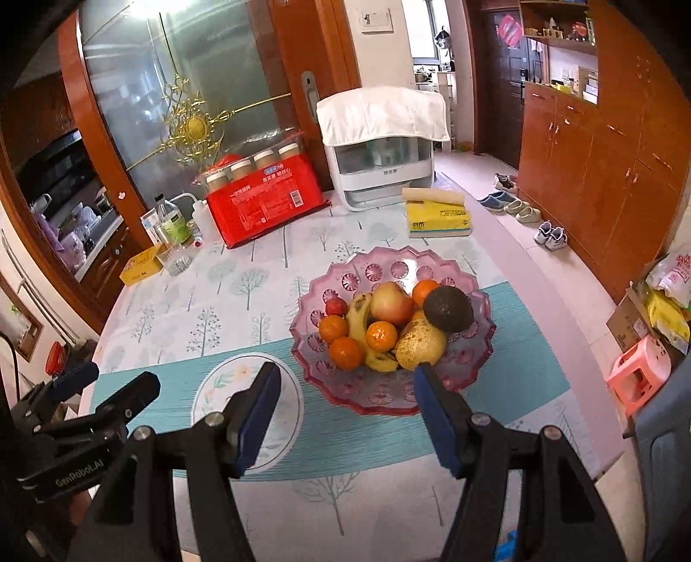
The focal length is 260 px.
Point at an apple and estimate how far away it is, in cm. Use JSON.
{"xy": [391, 302], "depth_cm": 36.8}
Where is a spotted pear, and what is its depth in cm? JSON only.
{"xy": [421, 346], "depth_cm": 31.5}
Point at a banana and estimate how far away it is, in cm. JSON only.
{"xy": [360, 320], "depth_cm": 38.5}
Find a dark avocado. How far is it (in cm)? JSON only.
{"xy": [448, 309], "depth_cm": 30.1}
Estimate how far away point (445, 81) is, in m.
2.102
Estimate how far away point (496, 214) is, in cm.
176.3
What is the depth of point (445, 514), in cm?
22.0
